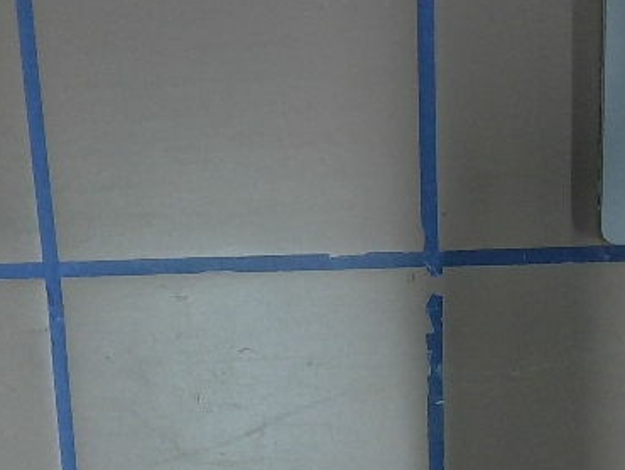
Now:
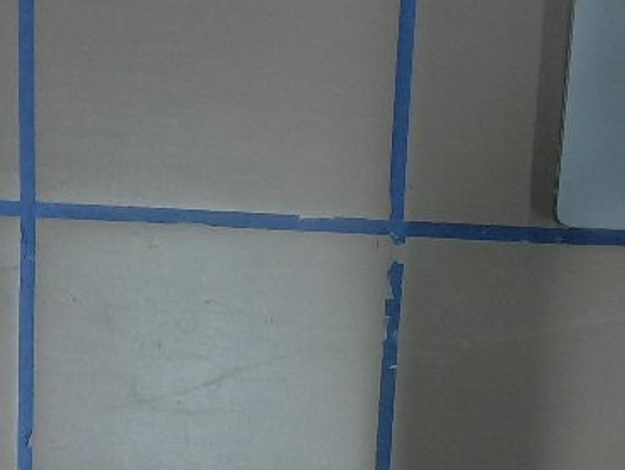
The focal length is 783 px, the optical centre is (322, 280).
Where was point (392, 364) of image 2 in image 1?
[439, 399]
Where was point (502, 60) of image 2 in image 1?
[531, 73]
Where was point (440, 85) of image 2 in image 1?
[466, 106]
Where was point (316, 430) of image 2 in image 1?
out of view
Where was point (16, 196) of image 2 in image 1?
[38, 258]
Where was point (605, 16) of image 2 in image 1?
out of view
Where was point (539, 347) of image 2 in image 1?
[593, 371]
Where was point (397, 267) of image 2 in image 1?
[436, 300]
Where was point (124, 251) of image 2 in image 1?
[152, 305]
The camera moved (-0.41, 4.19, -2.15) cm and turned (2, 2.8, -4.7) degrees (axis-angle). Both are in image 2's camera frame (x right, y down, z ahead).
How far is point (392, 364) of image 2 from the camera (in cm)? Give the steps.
Same point in image 1: (439, 399)
Lens distortion: small
Corrected for the turn = (439, 399) rotated by (-2, -2.8, 4.7) degrees = (390, 434)
Disparity in y = 434 - 364 = 70 px
Pixels from centre = 434 - 280 = 154 px
Depth = (focal length * move down - pixels from centre * move ahead) / disparity = (783 * 4.19 - 154 * (-2.15)) / 70 = (3280.77 - (-331.1)) / 70 = 3611.87 / 70 = 51.6 cm
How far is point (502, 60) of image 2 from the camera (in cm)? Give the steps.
Same point in image 1: (531, 73)
Lens distortion: small
Corrected for the turn = (531, 73) rotated by (-2, -2.8, 4.7) degrees = (504, 120)
Disparity in y = 120 - 60 = 60 px
Pixels from centre = 120 - 280 = -160 px
Depth = (focal length * move down - pixels from centre * move ahead) / disparity = (783 * 4.19 - (-160) * (-2.15)) / 60 = (3280.77 - 344) / 60 = 2936.77 / 60 = 48.9 cm
